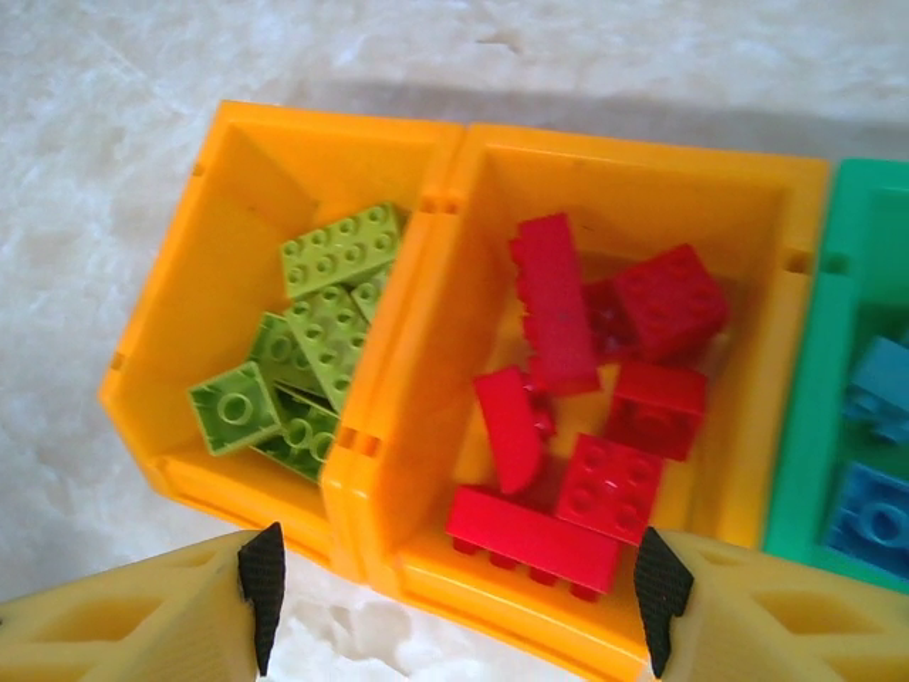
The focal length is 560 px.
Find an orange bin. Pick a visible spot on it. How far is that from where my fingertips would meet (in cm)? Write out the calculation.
Where the fingertips would meet: pixel (458, 558), depth ≈ 9.3 cm
Orange bin: pixel (635, 199), depth ≈ 20.2 cm
Ahead = object depth − fingertip depth = 20.2 − 9.3 = 10.9 cm
Right of the fingertips ≈ 6.5 cm
Down from the fingertips ≈ -8.9 cm
Distance = √(ahead² + right² + down²) = √(10.9² + 6.5² + (-8.9)²) = 15.5 cm
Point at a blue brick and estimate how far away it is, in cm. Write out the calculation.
Pixel: (869, 529)
Edges: (866, 561), (891, 477)
Size in pixels = √((891 − 866)² + (561 − 477)²) = 88 px
Real size ≈ 2.9 cm
Distance = focal length × real size ÷ size in pixels = 560 × 2.9 ÷ 88 = 18.5 cm
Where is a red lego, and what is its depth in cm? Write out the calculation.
Pixel: (557, 326)
Edges: (526, 310), (583, 301)
Size in pixels = √((583 − 526)² + (310 − 301)²) = 58 px
Real size ≈ 2.1 cm
Distance = focal length × real size ÷ size in pixels = 560 × 2.1 ÷ 58 = 20.3 cm
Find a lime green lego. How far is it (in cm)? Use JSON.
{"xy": [343, 252], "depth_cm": 27.8}
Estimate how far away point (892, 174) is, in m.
0.16
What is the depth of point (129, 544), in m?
0.30
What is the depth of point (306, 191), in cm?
29.9
